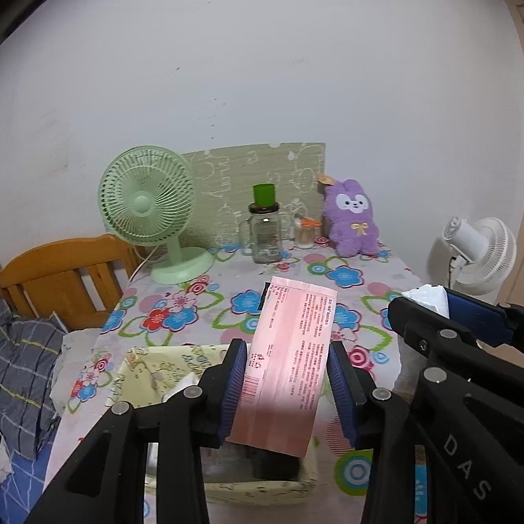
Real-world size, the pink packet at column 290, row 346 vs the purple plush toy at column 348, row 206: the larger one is the purple plush toy.
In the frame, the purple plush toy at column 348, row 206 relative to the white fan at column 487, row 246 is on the left.
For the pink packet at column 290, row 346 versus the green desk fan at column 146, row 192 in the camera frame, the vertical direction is down.
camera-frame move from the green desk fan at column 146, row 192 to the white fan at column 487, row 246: 93.5 cm right, 5.1 cm down and 22.3 cm forward
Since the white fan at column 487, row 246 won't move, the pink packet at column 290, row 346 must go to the right in the image to meet it.
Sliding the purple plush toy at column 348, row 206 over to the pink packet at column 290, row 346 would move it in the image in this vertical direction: down.
